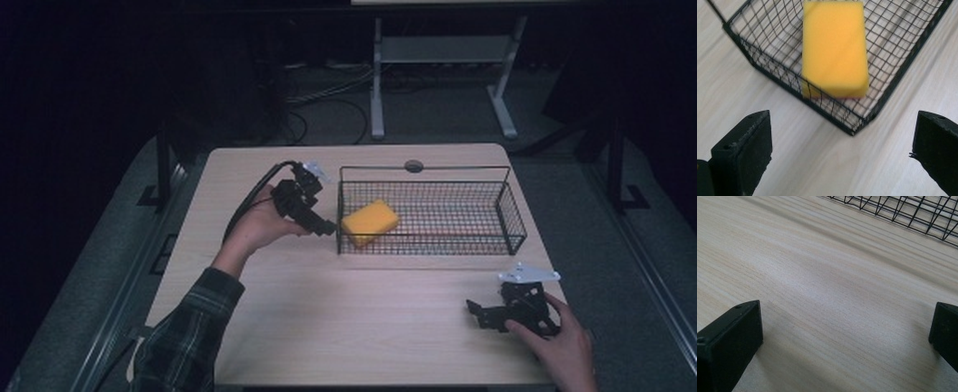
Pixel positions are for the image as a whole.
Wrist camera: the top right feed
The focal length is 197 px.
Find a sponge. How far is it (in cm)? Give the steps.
Pixel: (835, 48)
Endpoints: (802, 50), (866, 50)
Span in the image = 866 - 802 = 64 px
Actual span ≈ 6.7 cm
Distance from the camera = focal length * actual span / span in the image = 197 * 6.7 / 64 = 20.6 cm
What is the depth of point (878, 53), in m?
0.24
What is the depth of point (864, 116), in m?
0.22
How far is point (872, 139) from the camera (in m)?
0.22
